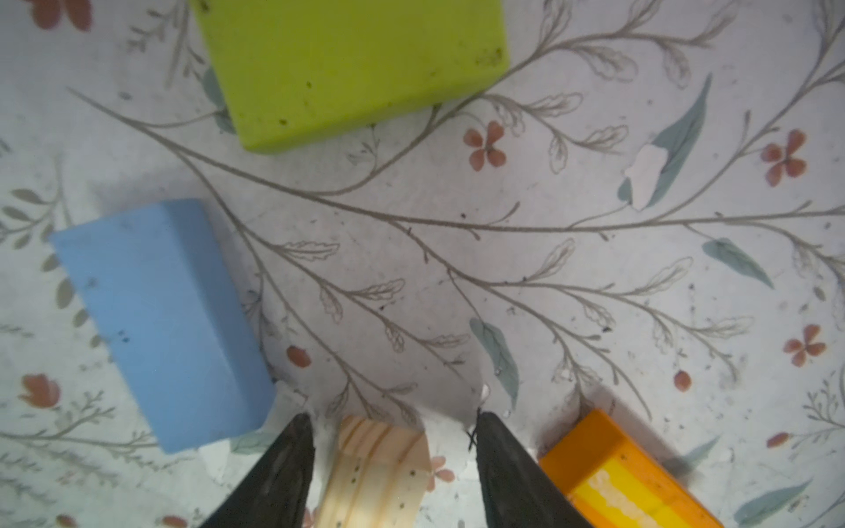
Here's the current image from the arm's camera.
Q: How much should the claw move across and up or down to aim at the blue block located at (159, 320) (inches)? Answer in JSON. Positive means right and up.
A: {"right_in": -2.3, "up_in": 1.7}
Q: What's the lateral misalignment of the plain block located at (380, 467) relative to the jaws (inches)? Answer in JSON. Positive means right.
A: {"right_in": -0.2}
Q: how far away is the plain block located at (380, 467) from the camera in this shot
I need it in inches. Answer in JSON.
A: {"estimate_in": 3.3}
